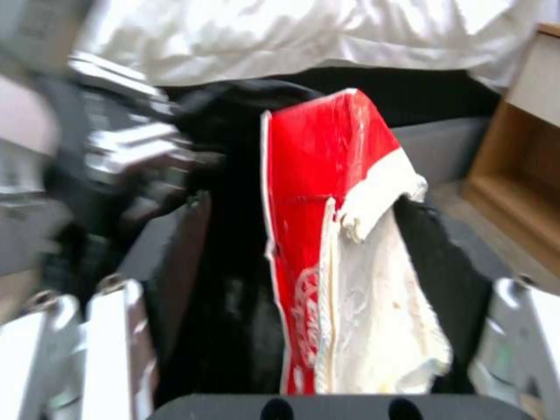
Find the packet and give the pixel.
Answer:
[332, 251]

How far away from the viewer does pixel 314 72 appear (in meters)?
0.660

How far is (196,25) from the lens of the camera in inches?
18.11

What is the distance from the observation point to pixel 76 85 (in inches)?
6.72

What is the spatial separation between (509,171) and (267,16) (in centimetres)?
104.6

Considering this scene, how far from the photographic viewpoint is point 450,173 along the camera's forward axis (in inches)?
41.10

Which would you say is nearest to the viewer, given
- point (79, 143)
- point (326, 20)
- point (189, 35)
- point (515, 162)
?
point (79, 143)

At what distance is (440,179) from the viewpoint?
1.031 metres

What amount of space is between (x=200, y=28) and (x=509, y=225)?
3.267 feet

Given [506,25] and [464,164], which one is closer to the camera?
[506,25]

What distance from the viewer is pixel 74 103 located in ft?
0.527

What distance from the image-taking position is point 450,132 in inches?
37.29

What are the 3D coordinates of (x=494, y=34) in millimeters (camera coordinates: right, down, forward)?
(534, -333, 707)

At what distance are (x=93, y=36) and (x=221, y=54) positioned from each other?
191mm

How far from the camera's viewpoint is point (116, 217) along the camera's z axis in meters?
0.160

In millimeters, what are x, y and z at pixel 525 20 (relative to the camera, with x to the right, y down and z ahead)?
(645, -376, 746)

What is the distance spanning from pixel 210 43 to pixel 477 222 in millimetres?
921

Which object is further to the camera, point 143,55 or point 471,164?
point 471,164
